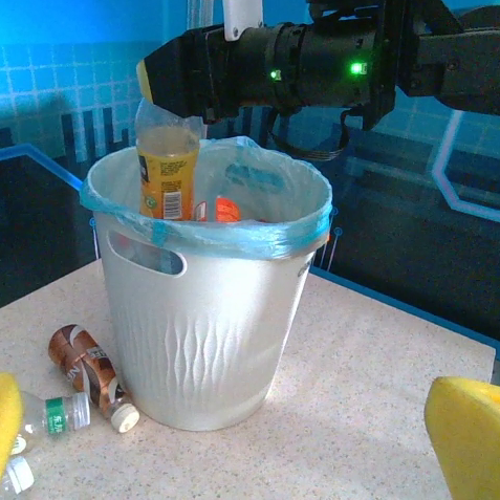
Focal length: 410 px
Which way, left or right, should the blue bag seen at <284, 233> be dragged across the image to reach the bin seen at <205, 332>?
left
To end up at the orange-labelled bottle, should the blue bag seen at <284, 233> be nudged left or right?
left
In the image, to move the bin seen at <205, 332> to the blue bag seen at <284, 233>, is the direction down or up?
up
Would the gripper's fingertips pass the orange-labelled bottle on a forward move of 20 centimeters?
no
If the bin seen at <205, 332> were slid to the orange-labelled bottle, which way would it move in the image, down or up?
up
